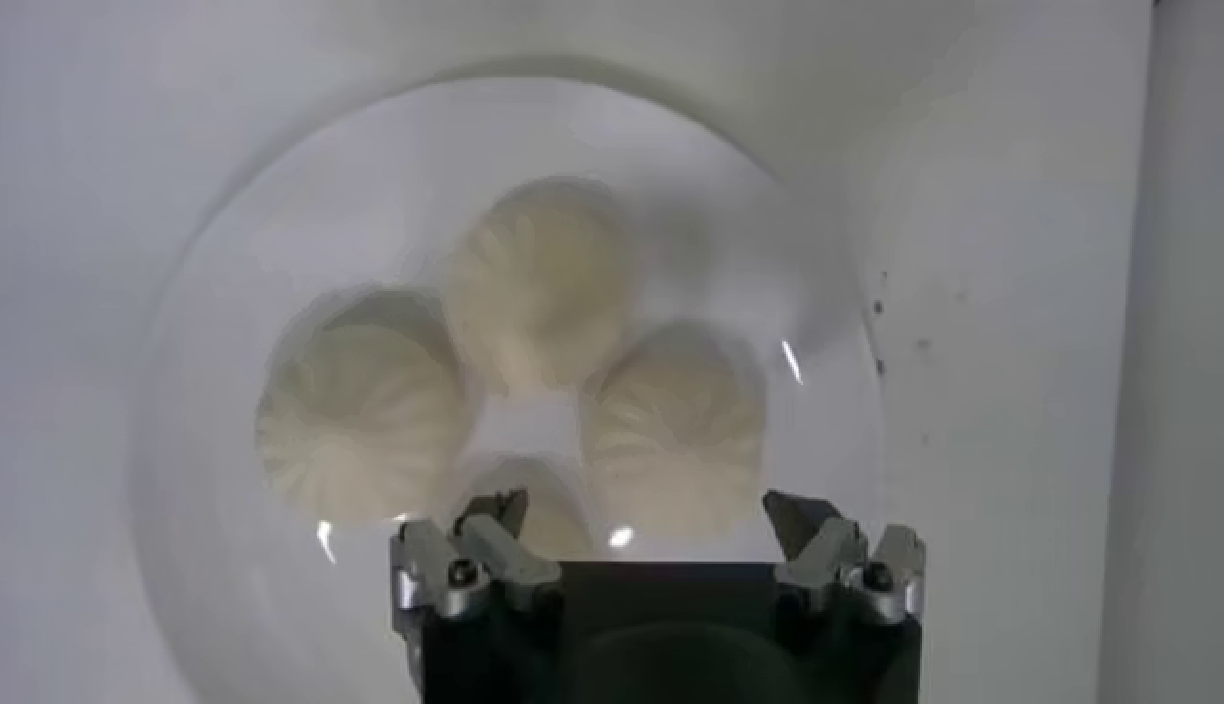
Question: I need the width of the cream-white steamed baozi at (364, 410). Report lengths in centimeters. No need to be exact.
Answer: 8 centimeters

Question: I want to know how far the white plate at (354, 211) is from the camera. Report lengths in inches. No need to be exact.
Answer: 10 inches

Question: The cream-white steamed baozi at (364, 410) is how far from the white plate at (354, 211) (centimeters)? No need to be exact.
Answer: 8 centimeters

